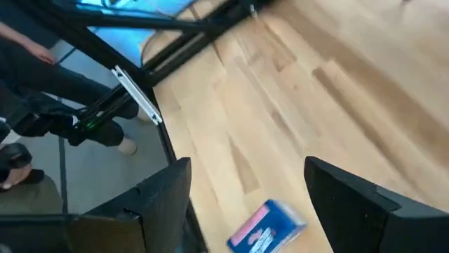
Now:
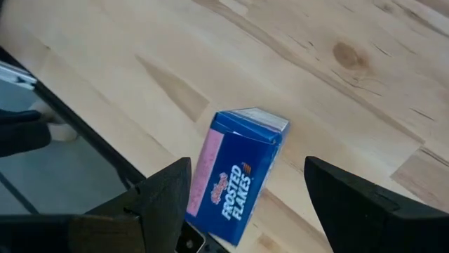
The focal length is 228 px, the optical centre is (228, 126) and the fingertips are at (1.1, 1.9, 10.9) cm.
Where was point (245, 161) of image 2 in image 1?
[274, 228]
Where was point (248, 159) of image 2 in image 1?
[276, 228]
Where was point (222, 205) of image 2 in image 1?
[251, 247]
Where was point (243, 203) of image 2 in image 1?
[263, 250]
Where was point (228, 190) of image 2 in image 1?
[259, 239]
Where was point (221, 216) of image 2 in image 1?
[248, 252]
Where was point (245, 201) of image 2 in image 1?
[265, 249]
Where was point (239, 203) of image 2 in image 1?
[262, 249]
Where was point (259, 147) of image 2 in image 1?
[285, 223]
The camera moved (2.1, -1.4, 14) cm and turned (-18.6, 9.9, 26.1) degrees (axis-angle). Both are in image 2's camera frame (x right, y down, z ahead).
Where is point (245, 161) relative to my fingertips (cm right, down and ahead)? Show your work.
Match in image 1: (274, 228)
Lens distortion: small
Corrected for the turn = (274, 228) rotated by (18.6, -9.9, -26.1) degrees = (253, 130)
Parallax in y = 130 - 161 = -31 px
Pixels from centre = 130 - 126 = 4 px
Depth = (focal length × move down - pixels from centre × move ahead) / parallax = (228 × (-1.4) - 4 × 14) / (-31) = (-319.2 - 56) / (-31) = -375.2 / (-31) = 12.1 cm
Right of the camera = (x - centre x) × depth / focal length = (245 - 228) × 12.1 / 228 = 0.9 cm
Down from the camera = (y - centre y) × depth / focal length = (161 - 126) × 12.1 / 228 = 1.9 cm
Offset = (right, down, depth) - fingertips = (0.9, 1.9, 12.1) - (1.1, 1.9, 10.9) = (-0.2, 0.0, 1.2) cm
If I closed now, would that point be between the fingertips? maybe
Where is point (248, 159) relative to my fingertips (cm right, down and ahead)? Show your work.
Match in image 1: (276, 228)
Lens distortion: small
Corrected for the turn = (276, 228) rotated by (18.6, -9.9, -26.1) degrees = (255, 129)
Parallax in y = 129 - 159 = -30 px
Pixels from centre = 129 - 126 = 3 px
Depth = (focal length × move down - pixels from centre × move ahead) / parallax = (228 × (-1.4) - 3 × 14) / (-30) = (-319.2 - 42) / (-30) = -361.2 / (-30) = 12.0 cm
Right of the camera = (x - centre x) × depth / focal length = (248 - 228) × 12.0 / 228 = 1.1 cm
Down from the camera = (y - centre y) × depth / focal length = (159 - 126) × 12.0 / 228 = 1.7 cm
Offset = (right, down, depth) - fingertips = (1.1, 1.7, 12.0) - (1.1, 1.9, 10.9) = (0.0, -0.2, 1.1) cm
If I closed now, would that point be between the fingertips? maybe
